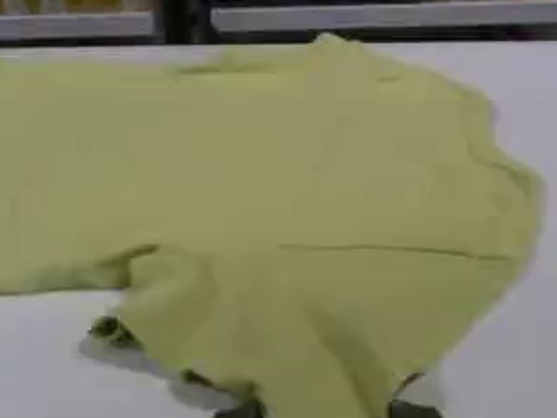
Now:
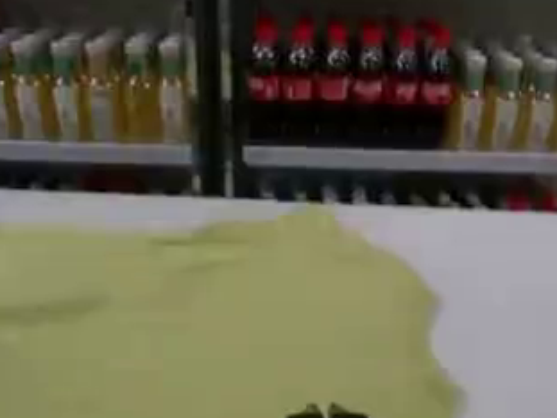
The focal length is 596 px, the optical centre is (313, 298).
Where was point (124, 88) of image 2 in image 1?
out of view
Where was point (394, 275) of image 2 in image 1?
[399, 105]
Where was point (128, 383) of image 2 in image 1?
[105, 220]
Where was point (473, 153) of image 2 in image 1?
[464, 3]
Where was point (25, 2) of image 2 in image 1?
out of view
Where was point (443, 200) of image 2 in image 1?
hidden
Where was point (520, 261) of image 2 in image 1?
[536, 87]
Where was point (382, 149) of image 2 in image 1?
[365, 3]
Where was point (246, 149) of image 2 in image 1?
[214, 13]
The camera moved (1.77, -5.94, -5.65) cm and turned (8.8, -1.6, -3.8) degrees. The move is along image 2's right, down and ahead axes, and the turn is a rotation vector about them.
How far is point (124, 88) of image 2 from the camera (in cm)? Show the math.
Match in image 1: out of view, so can't triangulate
Estimated depth: about 121.1 cm
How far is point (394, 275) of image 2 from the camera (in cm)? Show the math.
Match in image 1: (399, 105)
Lens distortion: small
Without the rotation = (399, 105) rotated by (-8.8, 1.6, 3.8) degrees = (422, 208)
Disparity in y = 208 - 275 = -67 px
Pixels from centre = 208 - 298 = -90 px
Depth = (focal length * move down - pixels from centre * move ahead) / disparity = (596 * (-5.94) - (-90) * (-5.65)) / (-67) = (-3540.24 - 508.5) / (-67) = -4048.74 / (-67) = 60.4 cm
